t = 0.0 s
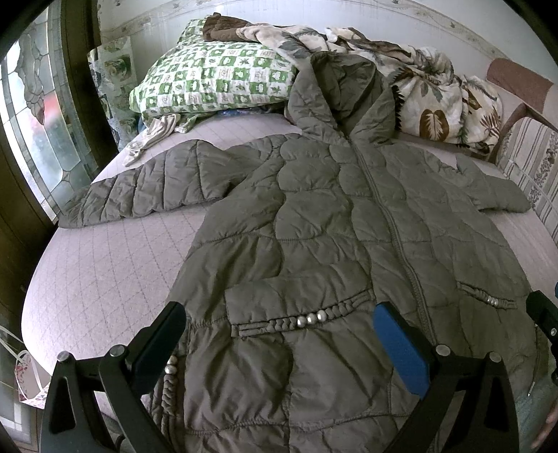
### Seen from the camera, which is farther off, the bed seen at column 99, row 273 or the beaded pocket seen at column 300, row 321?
the bed

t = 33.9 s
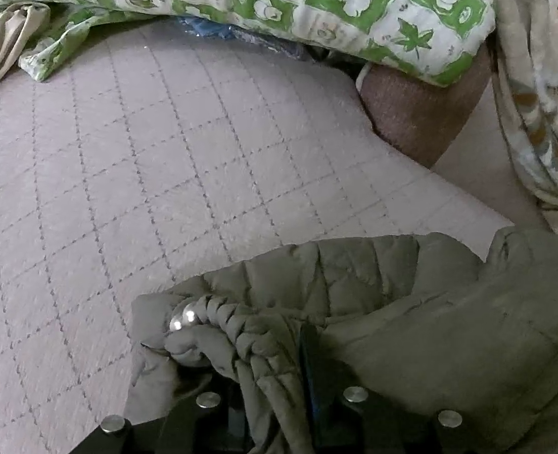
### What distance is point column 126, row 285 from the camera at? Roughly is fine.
approximately 145 mm

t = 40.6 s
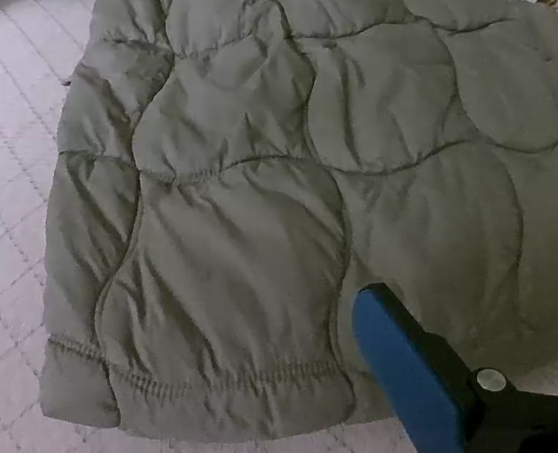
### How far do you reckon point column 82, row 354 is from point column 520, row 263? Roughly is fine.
approximately 206 mm

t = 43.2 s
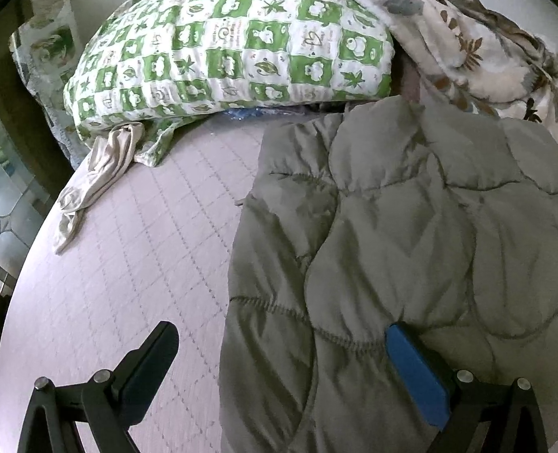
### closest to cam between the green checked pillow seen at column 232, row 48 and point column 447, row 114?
point column 447, row 114

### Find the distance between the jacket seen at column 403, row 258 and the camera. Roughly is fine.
approximately 112 mm

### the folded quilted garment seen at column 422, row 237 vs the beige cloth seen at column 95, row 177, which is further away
the beige cloth

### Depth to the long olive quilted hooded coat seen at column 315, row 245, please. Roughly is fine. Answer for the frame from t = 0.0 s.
approximately 243 mm

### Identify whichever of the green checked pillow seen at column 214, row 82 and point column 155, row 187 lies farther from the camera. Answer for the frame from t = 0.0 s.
the green checked pillow seen at column 214, row 82

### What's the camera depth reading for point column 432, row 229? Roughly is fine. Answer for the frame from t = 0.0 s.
approximately 268 mm

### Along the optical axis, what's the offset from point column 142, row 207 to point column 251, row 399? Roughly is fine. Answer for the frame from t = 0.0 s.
approximately -194 mm

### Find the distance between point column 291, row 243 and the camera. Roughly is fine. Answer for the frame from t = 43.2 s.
approximately 145 mm

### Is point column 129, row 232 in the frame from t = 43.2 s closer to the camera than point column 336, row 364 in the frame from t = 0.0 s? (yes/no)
no

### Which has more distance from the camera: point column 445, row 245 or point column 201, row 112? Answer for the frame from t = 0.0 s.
point column 201, row 112

